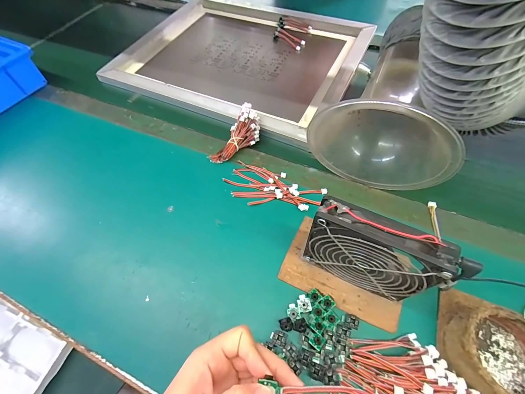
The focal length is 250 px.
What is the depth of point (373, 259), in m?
0.248
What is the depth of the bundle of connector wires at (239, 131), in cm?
42.7
